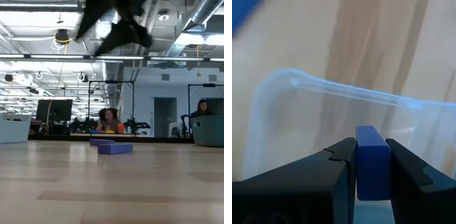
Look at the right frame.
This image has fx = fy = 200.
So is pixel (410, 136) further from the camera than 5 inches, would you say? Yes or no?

Yes

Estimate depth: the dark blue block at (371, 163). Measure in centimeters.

8.2 centimeters

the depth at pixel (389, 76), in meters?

0.245 meters

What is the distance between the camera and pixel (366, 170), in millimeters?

82 millimeters

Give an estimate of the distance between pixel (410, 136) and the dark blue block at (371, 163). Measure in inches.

7.8 inches

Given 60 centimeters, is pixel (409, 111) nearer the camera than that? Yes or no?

Yes

